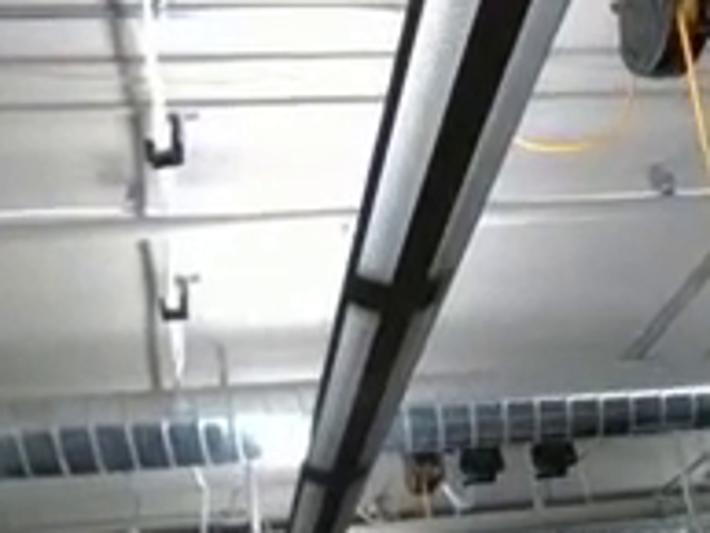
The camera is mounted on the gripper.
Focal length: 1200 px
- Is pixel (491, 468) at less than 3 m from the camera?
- No.
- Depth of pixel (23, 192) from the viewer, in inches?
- Roughly 133 in.
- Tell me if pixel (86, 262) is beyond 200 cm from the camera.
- Yes.
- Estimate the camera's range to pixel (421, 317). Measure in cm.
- It's about 236 cm away.
